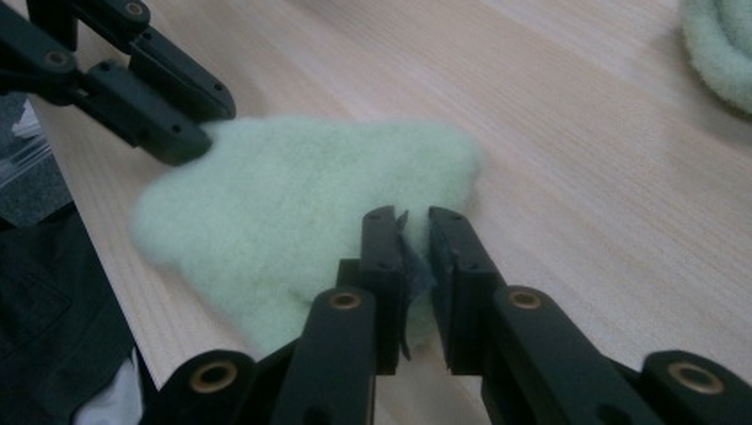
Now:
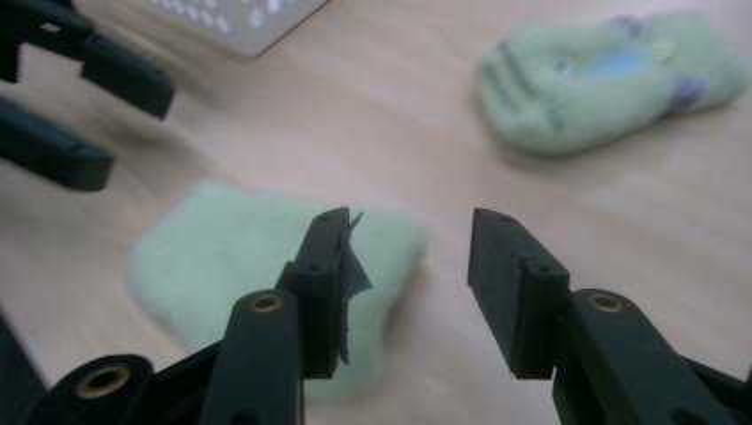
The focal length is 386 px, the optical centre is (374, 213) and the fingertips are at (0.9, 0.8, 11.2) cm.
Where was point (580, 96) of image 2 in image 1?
out of view
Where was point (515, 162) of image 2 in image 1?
[726, 128]
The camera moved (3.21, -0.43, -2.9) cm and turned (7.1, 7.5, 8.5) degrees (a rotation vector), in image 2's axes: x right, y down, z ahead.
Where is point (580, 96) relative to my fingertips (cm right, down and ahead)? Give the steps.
Same point in image 1: out of view, so can't triangulate
Depth by eye: about 16.1 cm
Right of the camera = (x - centre x) * depth / focal length = (580 - 374) * 16.1 / 386 = 8.6 cm
Down from the camera = (y - centre y) * depth / focal length = (96 - 213) * 16.1 / 386 = -4.9 cm
Offset = (right, down, depth) - fingertips = (8.6, -4.9, 16.1) - (0.9, 0.8, 11.2) = (7.7, -5.7, 4.9) cm
Would the fingertips close on that exact spot? no
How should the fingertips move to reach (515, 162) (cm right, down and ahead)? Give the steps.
Same point in image 1: (726, 128)
Lens distortion: small
With the camera's turn undone = (726, 128) rotated by (-7.1, -7.5, -8.5) degrees = (625, 141)
Shift in x = 625 - 515 = 110 px
Pixels from centre = 625 - 374 = 251 px
Depth = (focal length * move right - pixels from centre * move ahead) / shift = (386 * 3.21 - 251 * (-2.9)) / 110 = (1239.06 - (-727.9)) / 110 = 1966.96 / 110 = 17.9 cm
Right of the camera = (x - centre x) * depth / focal length = (515 - 374) * 17.9 / 386 = 6.5 cm
Down from the camera = (y - centre y) * depth / focal length = (162 - 213) * 17.9 / 386 = -2.4 cm
Offset = (right, down, depth) - fingertips = (6.5, -2.4, 17.9) - (0.9, 0.8, 11.2) = (5.6, -3.2, 6.7) cm
Would the fingertips close on that exact spot? no
